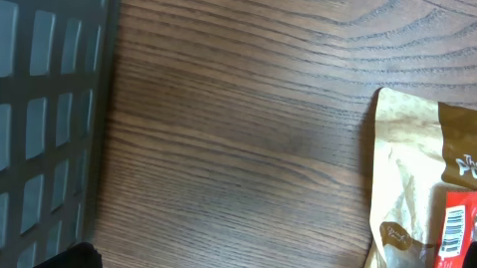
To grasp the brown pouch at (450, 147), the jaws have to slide right.
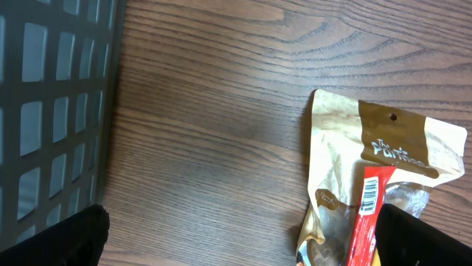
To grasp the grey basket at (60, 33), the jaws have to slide left.
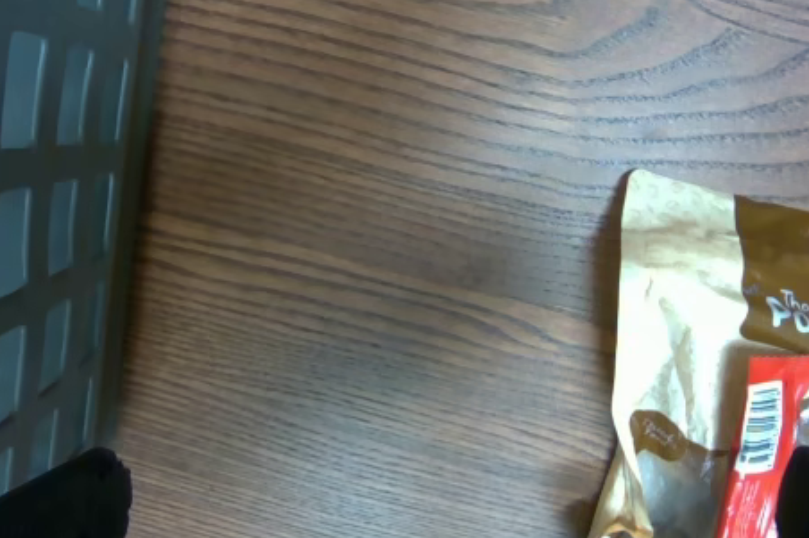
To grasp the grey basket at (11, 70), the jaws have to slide left.
